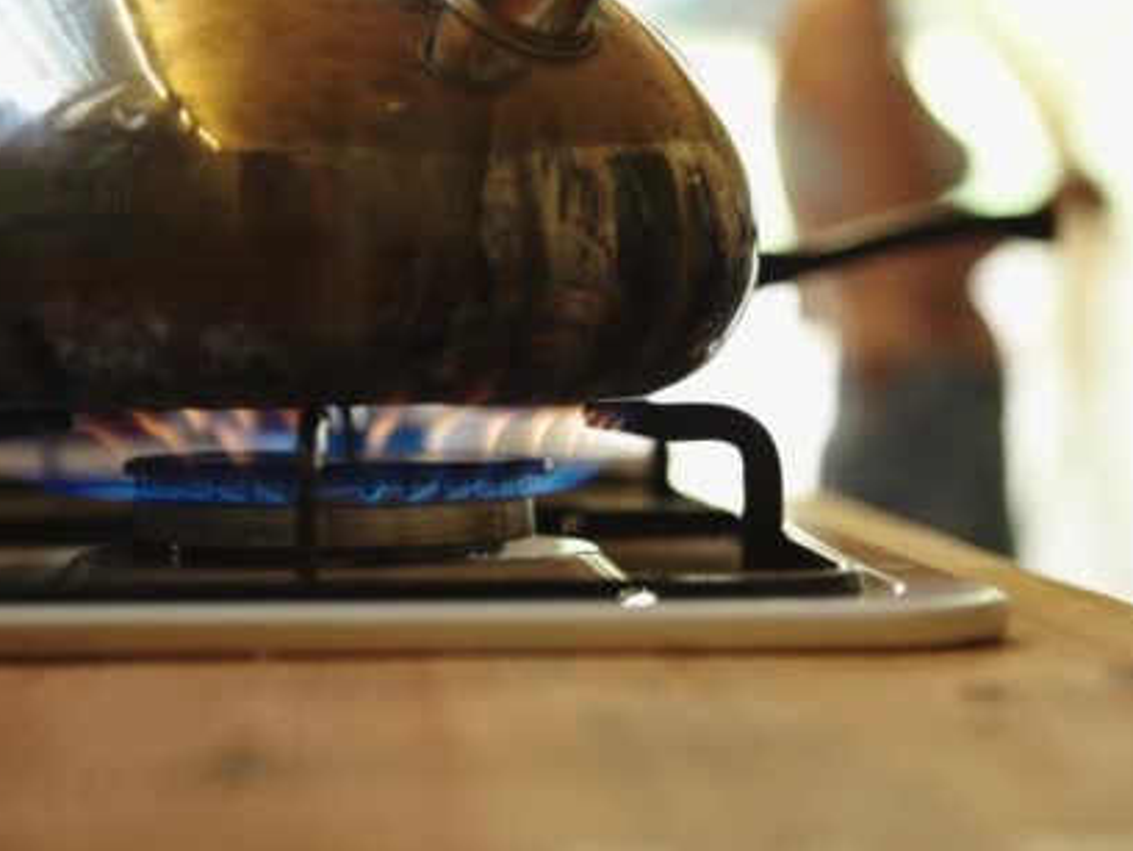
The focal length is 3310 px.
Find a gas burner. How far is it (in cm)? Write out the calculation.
Pixel: (336, 503)
Edge pixels: (137, 503), (530, 508)
Size in the image = sqrt((530 - 137)**2 + (508 - 503)**2) = 393 px
Physical size ~ 8.7 cm
Distance = focal length * physical size / size in the image = 3310 * 8.7 / 393 = 73.3 cm
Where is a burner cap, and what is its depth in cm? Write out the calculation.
Pixel: (336, 480)
Edge pixels: (126, 469), (547, 480)
Size in the image = sqrt((547 - 126)**2 + (480 - 469)**2) = 421 px
Physical size ~ 9.3 cm
Distance = focal length * physical size / size in the image = 3310 * 9.3 / 421 = 73.1 cm
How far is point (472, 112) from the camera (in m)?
0.724
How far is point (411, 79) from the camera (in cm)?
72.2
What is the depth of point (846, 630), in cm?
64.7
